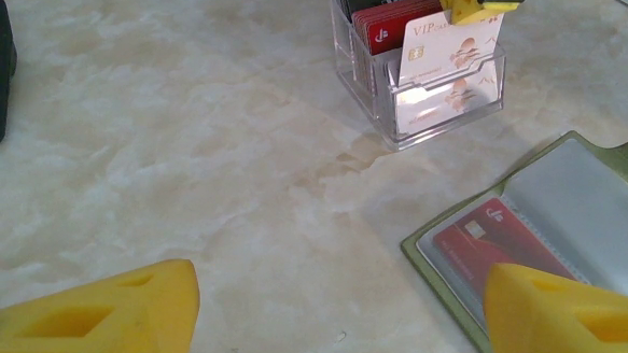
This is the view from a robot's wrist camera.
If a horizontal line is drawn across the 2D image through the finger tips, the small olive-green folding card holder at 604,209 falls above it.
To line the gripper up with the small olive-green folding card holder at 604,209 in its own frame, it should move 16.7 centimetres to the right and 9.0 centimetres down.
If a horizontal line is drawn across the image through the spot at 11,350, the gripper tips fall above it.
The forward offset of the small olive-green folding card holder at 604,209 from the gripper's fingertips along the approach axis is 14.8 centimetres.
